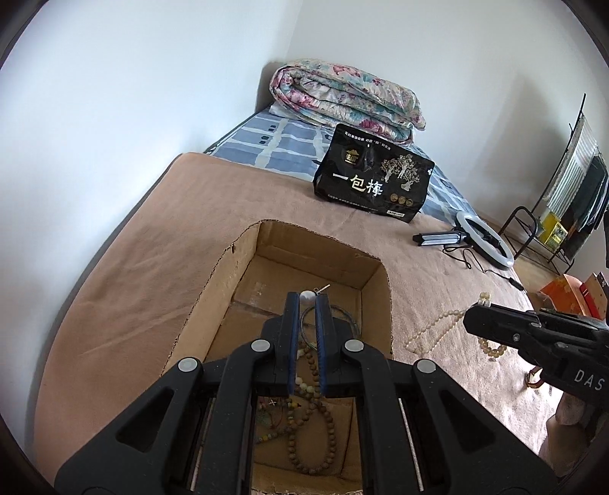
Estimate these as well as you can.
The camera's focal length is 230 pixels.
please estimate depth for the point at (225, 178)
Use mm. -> The depth is 423 mm.
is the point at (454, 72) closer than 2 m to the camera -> yes
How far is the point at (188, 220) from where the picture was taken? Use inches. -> Around 12.7 in.
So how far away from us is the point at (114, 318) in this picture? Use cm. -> Close to 18.2 cm.
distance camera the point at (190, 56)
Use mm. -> About 300 mm.
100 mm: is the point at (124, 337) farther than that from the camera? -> yes
